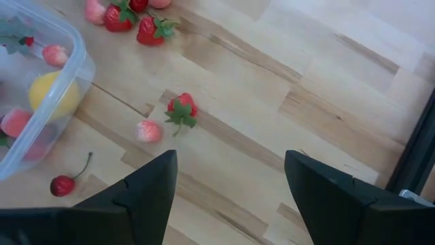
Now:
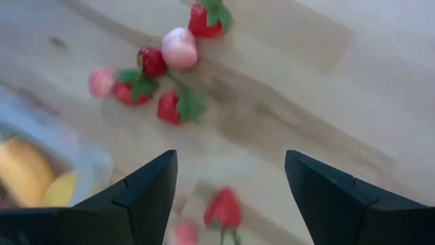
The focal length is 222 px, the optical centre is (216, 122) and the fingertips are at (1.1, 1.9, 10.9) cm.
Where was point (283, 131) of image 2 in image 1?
[229, 55]
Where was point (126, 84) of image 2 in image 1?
[116, 6]
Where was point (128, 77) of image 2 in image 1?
[118, 4]
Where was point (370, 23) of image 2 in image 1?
out of view
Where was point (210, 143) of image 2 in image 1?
[176, 62]
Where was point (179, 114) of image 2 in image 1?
[155, 29]
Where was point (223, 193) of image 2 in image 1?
[182, 95]
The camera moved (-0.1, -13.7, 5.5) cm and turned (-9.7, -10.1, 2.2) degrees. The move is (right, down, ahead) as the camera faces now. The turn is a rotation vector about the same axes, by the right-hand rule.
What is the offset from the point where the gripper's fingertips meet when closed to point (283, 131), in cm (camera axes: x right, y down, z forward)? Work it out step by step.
In image 1: (229, 55)
Lens distortion: small
Without the rotation = (229, 55) rotated by (9.7, 10.1, -2.2) degrees = (268, 7)
Disparity in y = 7 - 131 = -124 px
Pixels from centre = 7 - 122 = -115 px
Depth = (focal length * move down - pixels from centre * move ahead) / disparity = (222 * (-13.7) - (-115) * 5.5) / (-124) = (-3041.4 - (-632.5)) / (-124) = -2408.9 / (-124) = 19.4 cm
Right of the camera = (x - centre x) * depth / focal length = (283 - 216) * 19.4 / 222 = 5.9 cm
Down from the camera = (y - centre y) * depth / focal length = (131 - 122) * 19.4 / 222 = 0.8 cm
Offset = (right, down, depth) - fingertips = (5.9, 0.8, 19.4) - (1.1, 1.9, 10.9) = (4.8, -1.1, 8.5) cm
Between the fingers? no
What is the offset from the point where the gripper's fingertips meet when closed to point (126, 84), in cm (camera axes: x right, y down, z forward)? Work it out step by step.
In image 1: (116, 6)
Lens distortion: small
Without the rotation = (116, 6) rotated by (9.7, 10.1, -2.2) degrees = (147, -33)
Disparity in y = -33 - 84 = -117 px
Pixels from centre = -33 - 122 = -155 px
Depth = (focal length * move down - pixels from centre * move ahead) / disparity = (222 * (-13.7) - (-155) * 5.5) / (-117) = (-3041.4 - (-852.5)) / (-117) = -2188.9 / (-117) = 18.7 cm
Right of the camera = (x - centre x) * depth / focal length = (126 - 216) * 18.7 / 222 = -7.6 cm
Down from the camera = (y - centre y) * depth / focal length = (84 - 122) * 18.7 / 222 = -3.2 cm
Offset = (right, down, depth) - fingertips = (-7.6, -3.2, 18.7) - (1.1, 1.9, 10.9) = (-8.7, -5.1, 7.8) cm
Between the fingers? no
